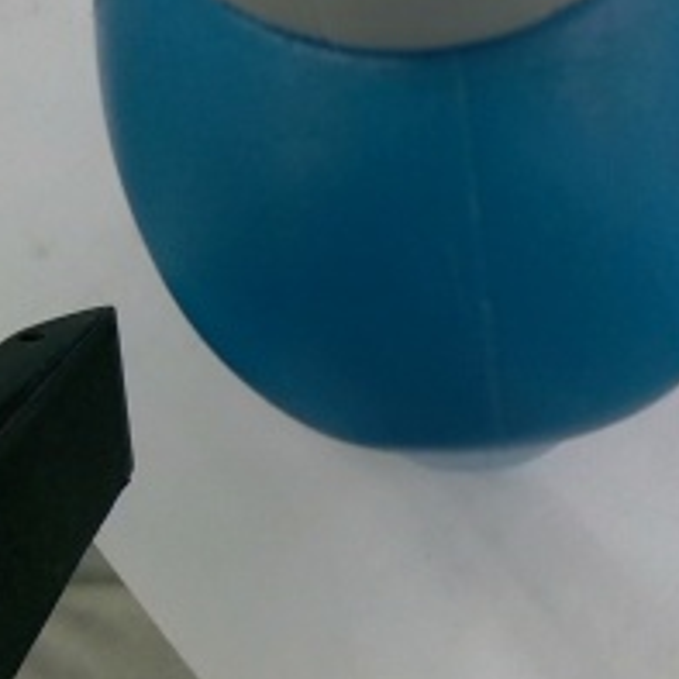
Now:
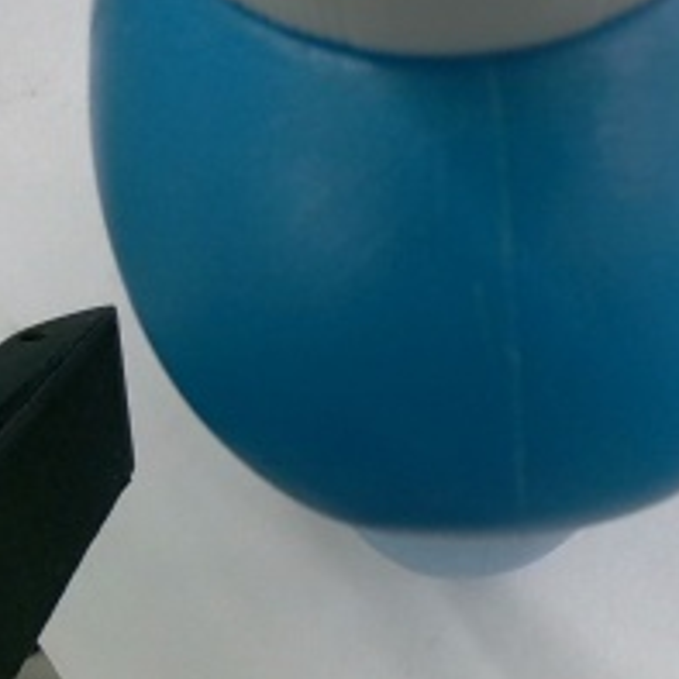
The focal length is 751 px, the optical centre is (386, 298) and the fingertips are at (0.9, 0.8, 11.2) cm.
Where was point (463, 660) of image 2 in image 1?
[479, 545]
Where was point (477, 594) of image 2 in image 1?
[492, 484]
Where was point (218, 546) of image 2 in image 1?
[248, 448]
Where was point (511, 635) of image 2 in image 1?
[524, 521]
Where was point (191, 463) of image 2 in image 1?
[218, 373]
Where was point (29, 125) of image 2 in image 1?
[35, 43]
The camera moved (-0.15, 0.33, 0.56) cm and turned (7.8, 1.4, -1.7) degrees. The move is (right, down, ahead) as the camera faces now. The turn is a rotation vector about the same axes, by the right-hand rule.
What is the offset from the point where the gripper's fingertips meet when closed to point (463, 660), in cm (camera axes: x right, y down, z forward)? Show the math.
Same point in image 1: (479, 545)
Lens distortion: small
Without the rotation = (479, 545) rotated by (-7.8, -1.4, 1.7) degrees = (456, 666)
Parallax in x = 456 - 463 = -7 px, too small to triangulate
Depth ≈ 17.9 cm
Right of the camera = (x - centre x) * depth / focal length = (463 - 386) * 17.9 / 751 = 1.8 cm
Down from the camera = (y - centre y) * depth / focal length = (660 - 298) * 17.9 / 751 = 8.6 cm
From the fingertips = (right, down, depth) - fingertips = (1.8, 8.6, 17.9) - (0.9, 0.8, 11.2) = (0.9, 7.8, 6.7) cm
Would the fingertips close on that exact spot? no
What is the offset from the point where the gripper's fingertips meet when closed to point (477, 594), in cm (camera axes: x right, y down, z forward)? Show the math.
Same point in image 1: (492, 484)
Lens distortion: small
Without the rotation = (492, 484) rotated by (-7.8, -1.4, 1.7) degrees = (470, 599)
Parallax in x = 470 - 477 = -7 px, too small to triangulate
Depth ≈ 18.4 cm
Right of the camera = (x - centre x) * depth / focal length = (477 - 386) * 18.4 / 751 = 2.2 cm
Down from the camera = (y - centre y) * depth / focal length = (594 - 298) * 18.4 / 751 = 7.3 cm
From the fingertips = (right, down, depth) - fingertips = (2.2, 7.3, 18.4) - (0.9, 0.8, 11.2) = (1.3, 6.5, 7.2) cm
Would the fingertips close on that exact spot? no
